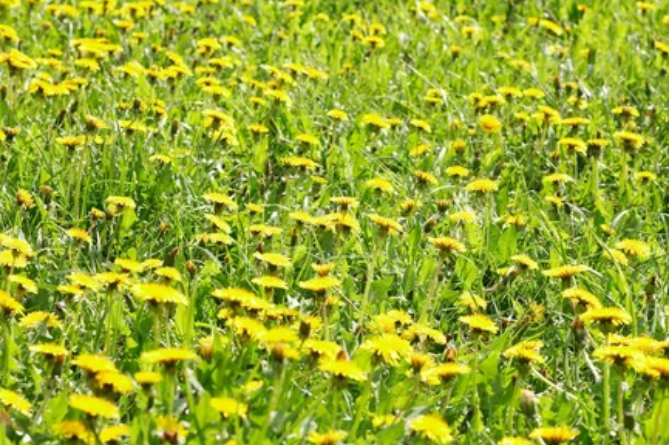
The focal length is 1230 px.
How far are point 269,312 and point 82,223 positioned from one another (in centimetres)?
104

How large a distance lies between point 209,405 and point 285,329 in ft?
0.76

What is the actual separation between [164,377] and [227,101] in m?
2.02

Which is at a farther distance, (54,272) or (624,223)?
(624,223)

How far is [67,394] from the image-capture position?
2284mm

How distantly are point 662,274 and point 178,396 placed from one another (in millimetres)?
1421

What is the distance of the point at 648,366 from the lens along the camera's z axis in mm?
2178

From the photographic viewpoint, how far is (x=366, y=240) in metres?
3.27

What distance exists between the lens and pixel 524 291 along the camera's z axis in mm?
3053

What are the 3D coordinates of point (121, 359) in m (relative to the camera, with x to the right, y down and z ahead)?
(-0.44, 0.28, 2.53)

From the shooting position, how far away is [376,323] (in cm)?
264

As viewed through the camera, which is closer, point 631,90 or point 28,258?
point 28,258

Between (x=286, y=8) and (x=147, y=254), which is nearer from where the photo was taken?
(x=147, y=254)

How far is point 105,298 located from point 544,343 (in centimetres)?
98

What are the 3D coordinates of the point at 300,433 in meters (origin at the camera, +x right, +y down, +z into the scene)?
(-0.06, 0.36, 2.11)

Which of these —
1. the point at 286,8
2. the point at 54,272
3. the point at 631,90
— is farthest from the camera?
the point at 286,8

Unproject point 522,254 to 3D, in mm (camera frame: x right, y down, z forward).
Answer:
(478, 80, 3104)

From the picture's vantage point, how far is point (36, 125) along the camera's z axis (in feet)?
12.0

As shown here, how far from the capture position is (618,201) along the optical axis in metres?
3.56

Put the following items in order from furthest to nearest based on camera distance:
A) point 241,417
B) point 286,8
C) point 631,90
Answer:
point 286,8 → point 631,90 → point 241,417

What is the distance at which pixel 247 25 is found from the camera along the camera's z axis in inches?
193

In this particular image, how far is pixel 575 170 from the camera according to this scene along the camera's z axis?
3634mm

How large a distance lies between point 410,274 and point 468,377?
0.55 m
